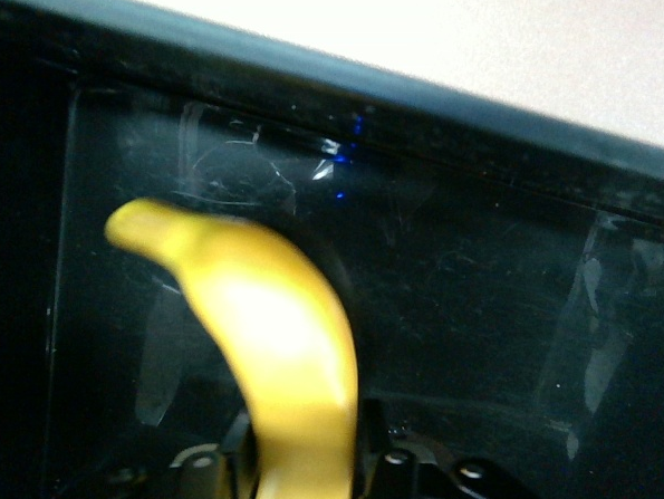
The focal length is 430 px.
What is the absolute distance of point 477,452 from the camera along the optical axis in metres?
0.183

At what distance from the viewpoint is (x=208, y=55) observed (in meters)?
0.088

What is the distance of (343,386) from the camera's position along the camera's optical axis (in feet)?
0.438

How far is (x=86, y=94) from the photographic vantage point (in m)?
0.154

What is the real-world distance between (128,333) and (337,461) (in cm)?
10.0

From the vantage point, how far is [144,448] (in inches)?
7.51

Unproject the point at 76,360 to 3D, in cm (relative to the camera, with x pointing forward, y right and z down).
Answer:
(18.1, -10.7, 4.7)

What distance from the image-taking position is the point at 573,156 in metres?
0.091

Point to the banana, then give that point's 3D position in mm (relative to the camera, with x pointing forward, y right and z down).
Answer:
[271,358], at (129, -18, 33)

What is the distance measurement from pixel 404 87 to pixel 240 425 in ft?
0.370

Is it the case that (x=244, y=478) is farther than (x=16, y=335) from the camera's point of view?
No

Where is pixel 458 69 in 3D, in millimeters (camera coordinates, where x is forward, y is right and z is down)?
(146, 42, -60)

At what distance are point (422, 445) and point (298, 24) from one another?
172 mm

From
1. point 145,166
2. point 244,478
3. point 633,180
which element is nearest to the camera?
point 633,180

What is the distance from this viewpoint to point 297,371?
0.426 feet

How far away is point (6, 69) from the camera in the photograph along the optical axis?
0.462 feet

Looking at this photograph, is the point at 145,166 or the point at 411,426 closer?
the point at 145,166

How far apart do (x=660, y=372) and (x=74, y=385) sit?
0.800 feet
